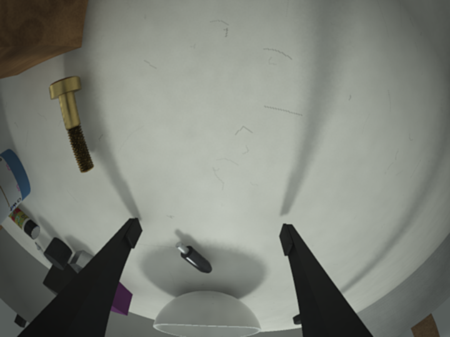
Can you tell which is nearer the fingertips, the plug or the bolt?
Pretty sure it's the plug.
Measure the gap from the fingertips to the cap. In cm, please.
approx 19.1 cm
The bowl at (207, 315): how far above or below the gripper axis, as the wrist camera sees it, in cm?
Nudge it 8.9 cm down.
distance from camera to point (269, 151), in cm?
I'd estimate 9.1 cm.
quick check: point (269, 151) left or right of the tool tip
My answer: right.
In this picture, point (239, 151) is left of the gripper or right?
Right, as far as I can tell.
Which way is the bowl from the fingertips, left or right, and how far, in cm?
Roughly 0.5 cm to the left for the bowl.
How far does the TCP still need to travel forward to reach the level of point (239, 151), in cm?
Around 0.6 cm to go.
